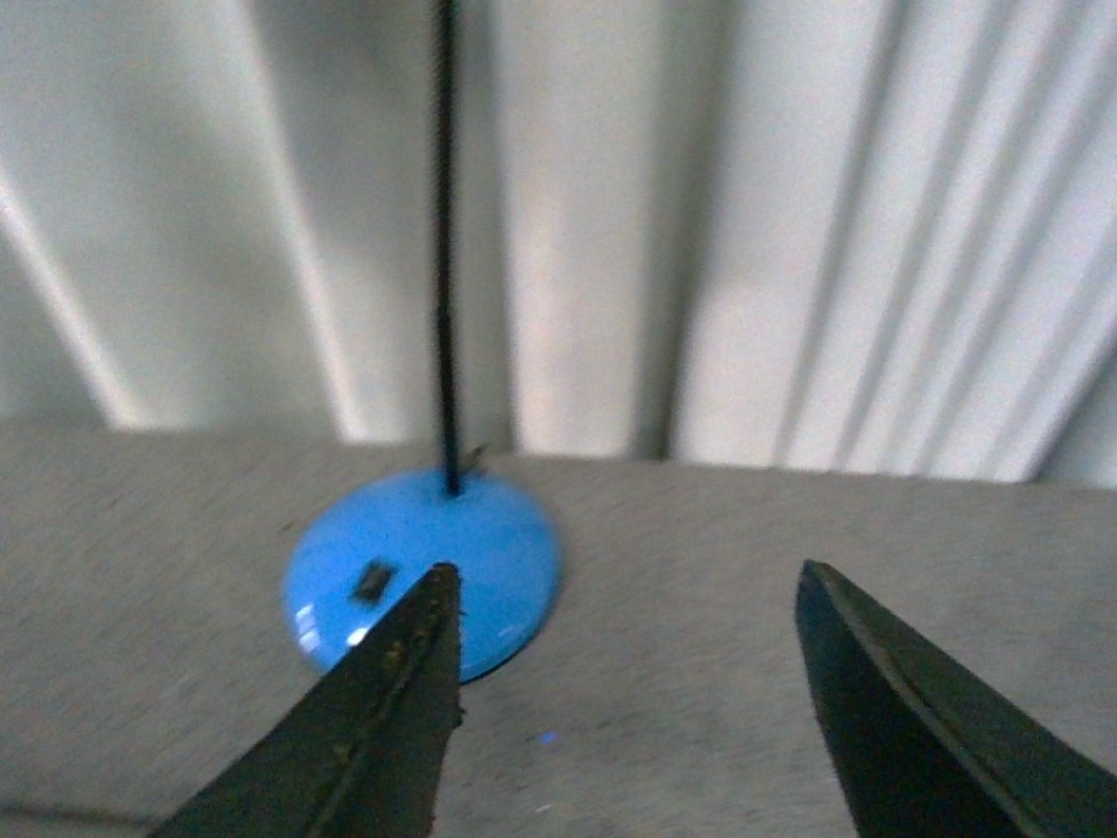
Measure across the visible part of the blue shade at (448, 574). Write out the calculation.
Physical size ≈ 14.0 cm
Opposite edges: (291, 563), (558, 583)
Apparent size = √((558 − 291)² + (583 − 563)²) = 268 px
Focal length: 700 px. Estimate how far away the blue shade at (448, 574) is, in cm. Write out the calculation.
Depth = focal length × physical size / apparent size = 700 × 14.0 / 268 = 36.6 cm
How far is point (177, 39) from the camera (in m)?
0.35
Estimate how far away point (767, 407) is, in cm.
40.1
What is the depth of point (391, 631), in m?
0.08
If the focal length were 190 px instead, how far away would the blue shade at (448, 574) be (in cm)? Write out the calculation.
Depth = focal length × physical size / apparent size = 190 × 14.0 / 268 = 9.9 cm
